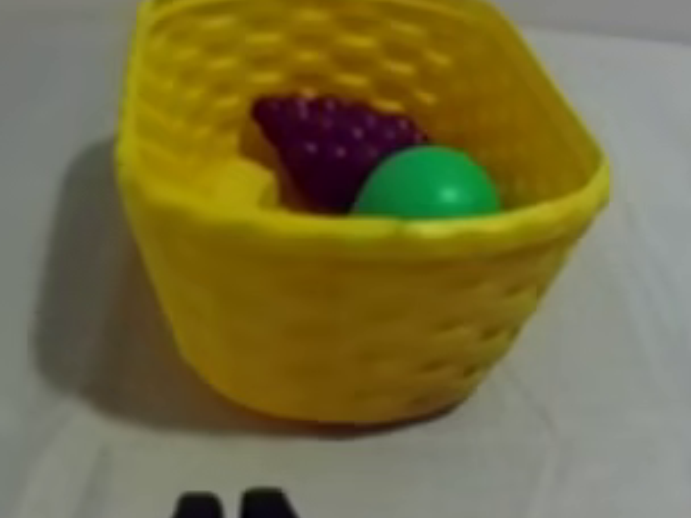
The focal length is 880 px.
Give the depth of the yellow basket at (355, 330) relative to the camera.
[A] 50.2cm [B] 78.1cm [C] 32.3cm
=> C
Give the depth of the surface at (662, 180) relative to the camera.
[A] 80.3cm [B] 51.5cm
=> B
Give the depth of the surface at (519, 123) relative to the camera.
[A] 28.1cm [B] 40.8cm [C] 19.4cm [D] 13.3cm
=> B
Give the depth of the surface at (28, 410) relative to the camera.
[A] 19.6cm [B] 10.8cm [C] 35.7cm
=> C
Give the depth of the surface at (633, 396) relative to the camera.
[A] 84.5cm [B] 126.2cm [C] 56.6cm [D] 37.9cm
=> D
